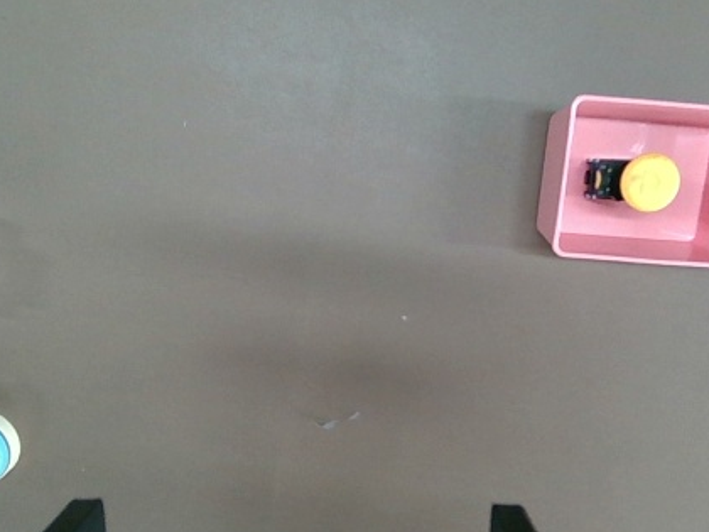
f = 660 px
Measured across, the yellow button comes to four centimetres.
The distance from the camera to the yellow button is forty-three centimetres.
